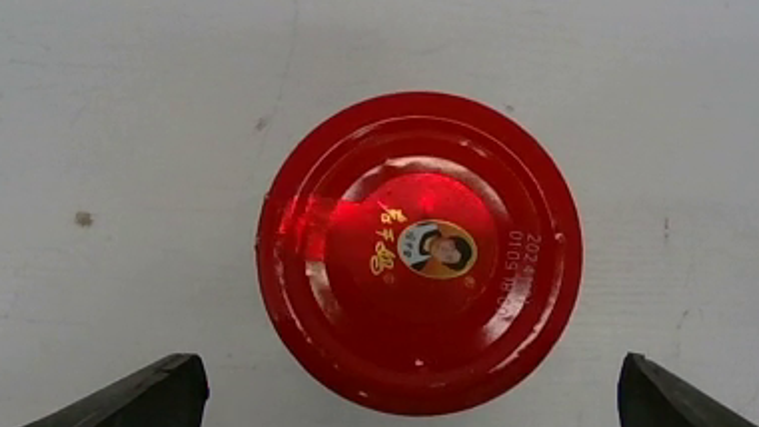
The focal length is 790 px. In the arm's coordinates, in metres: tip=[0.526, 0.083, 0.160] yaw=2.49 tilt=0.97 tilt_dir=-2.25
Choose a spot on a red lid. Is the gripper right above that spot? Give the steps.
Red lid: at (422, 242)
Spot straight below the gripper: (409, 375)
Gap right in the picture: about 0.002 m
Gap up in the picture: about 0.027 m
Picture right, in the arm's axes = (cos(yaw), sin(yaw)) = (cos(2.49), sin(2.49)) = (-0.795, 0.606)
Picture up, in the arm's axes = (-sin(yaw), cos(yaw)) = (-0.606, -0.795)
Move = gap right * picture right + gap up * picture up = 0.002 * (-0.795, 0.606) + 0.027 * (-0.606, -0.795) = (-0.018, -0.020) m
New position = tip + move = (0.526, 0.083) + (-0.018, -0.020) = (0.508, 0.063) m
Distance to move = sqrt((-0.018)^2 + (-0.020)^2) = 0.027 m
Lined up (within 0.02 m)? 0.027 >= 0.02, so no
